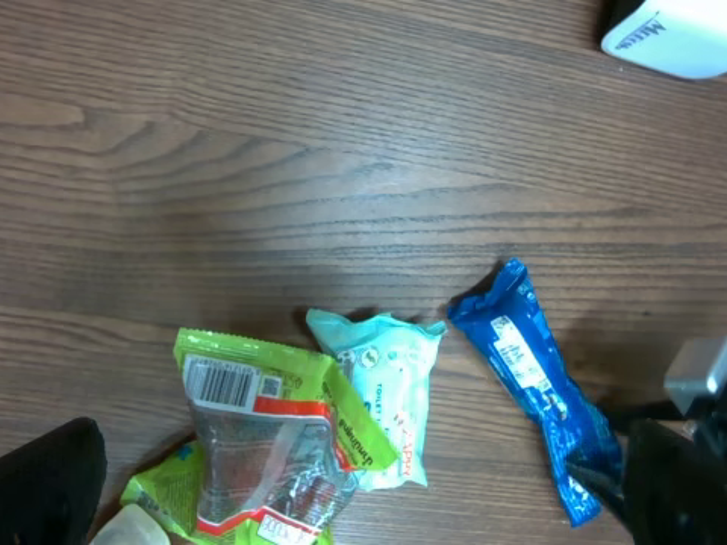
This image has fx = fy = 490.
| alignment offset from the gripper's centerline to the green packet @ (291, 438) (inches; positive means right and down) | [-1.4, 4.9] |
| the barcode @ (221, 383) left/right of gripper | left |
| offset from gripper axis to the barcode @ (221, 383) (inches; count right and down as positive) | [-2.6, 3.3] |
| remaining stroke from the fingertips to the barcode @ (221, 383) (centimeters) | 12.5 |
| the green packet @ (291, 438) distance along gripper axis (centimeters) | 12.9 |
